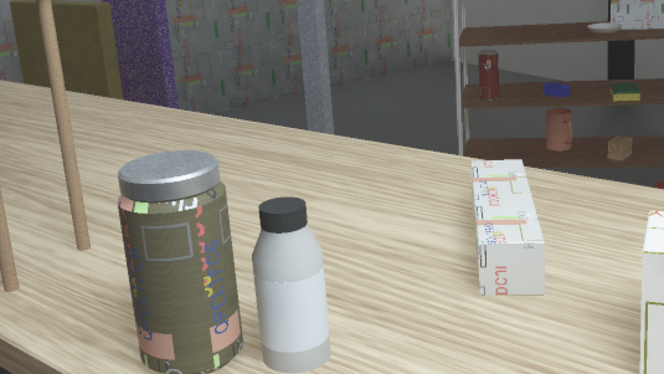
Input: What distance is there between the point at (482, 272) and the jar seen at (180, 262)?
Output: 228 mm
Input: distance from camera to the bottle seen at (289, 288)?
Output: 556 mm
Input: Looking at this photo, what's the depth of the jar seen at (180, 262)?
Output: 548 mm
